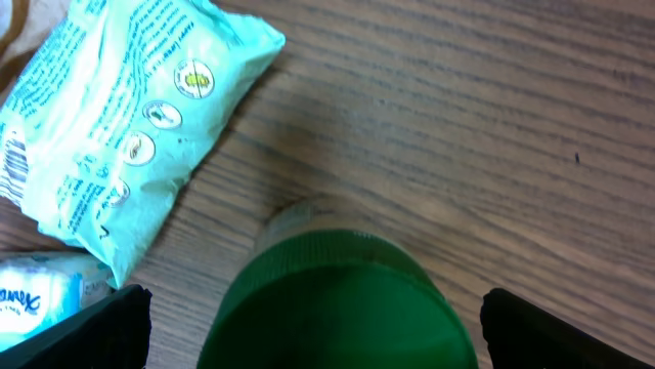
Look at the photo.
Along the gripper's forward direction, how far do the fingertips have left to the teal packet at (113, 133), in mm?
Something like 47 millimetres.
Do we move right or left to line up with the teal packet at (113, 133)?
The answer is left.
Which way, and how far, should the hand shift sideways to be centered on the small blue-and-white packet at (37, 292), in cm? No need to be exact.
11 centimetres left or so.
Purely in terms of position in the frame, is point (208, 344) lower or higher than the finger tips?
Point (208, 344) is lower in the frame.
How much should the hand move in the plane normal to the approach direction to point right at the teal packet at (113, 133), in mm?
Move 79 millimetres left and 37 millimetres up.
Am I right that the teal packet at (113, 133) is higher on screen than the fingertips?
Yes.
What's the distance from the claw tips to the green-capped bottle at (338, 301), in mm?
Approximately 28 millimetres.
